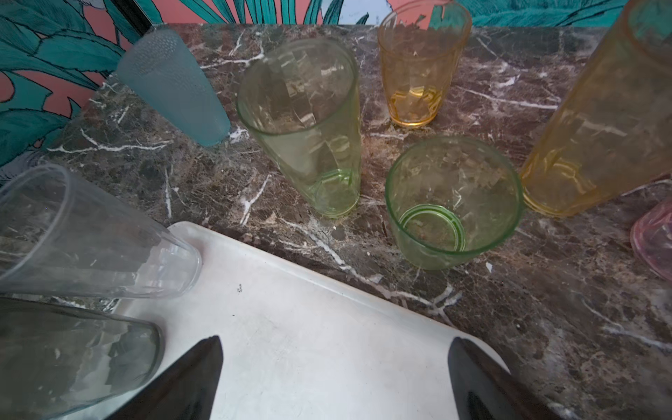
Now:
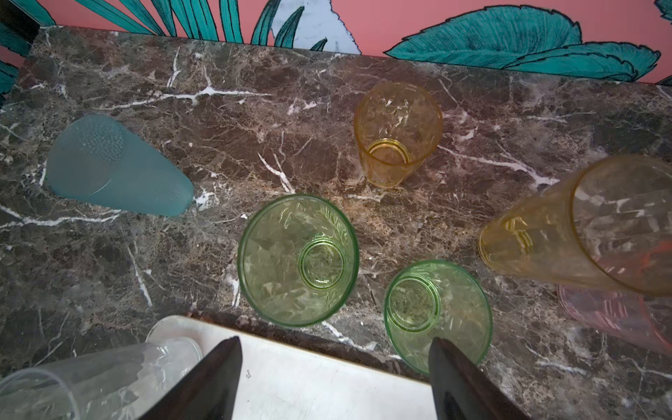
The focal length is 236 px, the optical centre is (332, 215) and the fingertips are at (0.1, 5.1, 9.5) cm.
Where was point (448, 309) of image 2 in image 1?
[474, 245]
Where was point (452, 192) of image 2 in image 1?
[487, 133]
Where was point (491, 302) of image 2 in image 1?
[534, 247]
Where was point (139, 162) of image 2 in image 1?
[188, 68]
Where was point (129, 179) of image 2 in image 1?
[176, 79]
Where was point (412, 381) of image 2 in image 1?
[422, 321]
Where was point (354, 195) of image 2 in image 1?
[377, 133]
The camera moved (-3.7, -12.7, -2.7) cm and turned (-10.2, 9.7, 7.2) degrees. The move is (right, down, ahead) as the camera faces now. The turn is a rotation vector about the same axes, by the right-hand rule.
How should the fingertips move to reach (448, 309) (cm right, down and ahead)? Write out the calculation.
In image 1: (474, 245)
Lens distortion: small
Corrected for the turn = (474, 245) rotated by (10.2, -9.7, -7.2) degrees = (424, 188)
Parallax in y = 188 − 309 = -121 px
Pixels from centre = 188 − 215 = -27 px
Depth = (focal length × move down − pixels from centre × move ahead) / parallax = (236 × (-12.7) − (-27) × (-2.7)) / (-121) = (-2997.2 − 72.9) / (-121) = -3070.1 / (-121) = 25.4 cm
Right of the camera ≈ 12.5 cm
Down from the camera ≈ 9.3 cm
From the fingertips = (right, down, depth) − fingertips = (12.5, 9.3, 25.4) − (0.1, 5.1, 9.5) = (12.4, 4.2, 15.9) cm
Between the fingers? no
